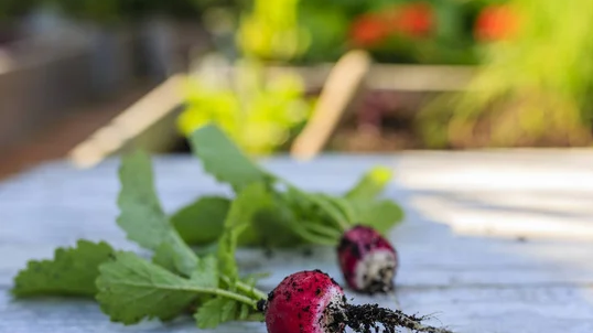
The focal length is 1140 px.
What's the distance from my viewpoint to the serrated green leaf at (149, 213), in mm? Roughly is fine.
Around 454 millimetres.
